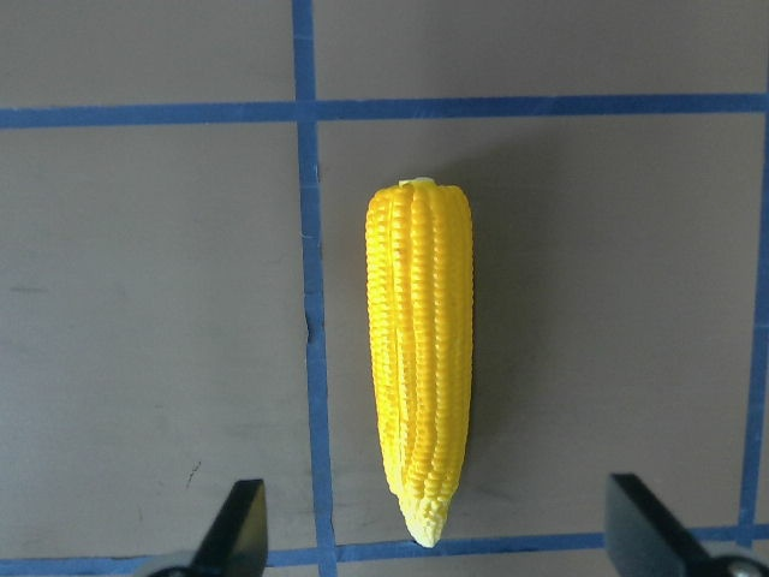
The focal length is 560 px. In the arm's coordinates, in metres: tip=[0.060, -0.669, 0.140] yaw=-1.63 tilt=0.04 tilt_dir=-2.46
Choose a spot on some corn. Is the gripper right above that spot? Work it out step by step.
Corn: at (421, 362)
Where the gripper would land: (408, 386)
Gap right in the picture ~ 0.005 m
Gap up in the picture ~ 0.011 m
Picture right, in the arm's axes = (cos(yaw), sin(yaw)) = (cos(-1.63), sin(-1.63)) = (-0.059, -0.998)
Picture up, in the arm's axes = (-sin(yaw), cos(yaw)) = (0.998, -0.059)
Move = gap right * picture right + gap up * picture up = 0.005 * (-0.059, -0.998) + 0.011 * (0.998, -0.059) = (0.011, -0.006) m
New position = tip + move = (0.060, -0.669) + (0.011, -0.006) = (0.071, -0.675) m
Distance to move = sqrt(0.011**2 + (-0.006)**2) = 0.013 m
Lined up (within 0.02 m)? 0.013 < 0.02, so yes
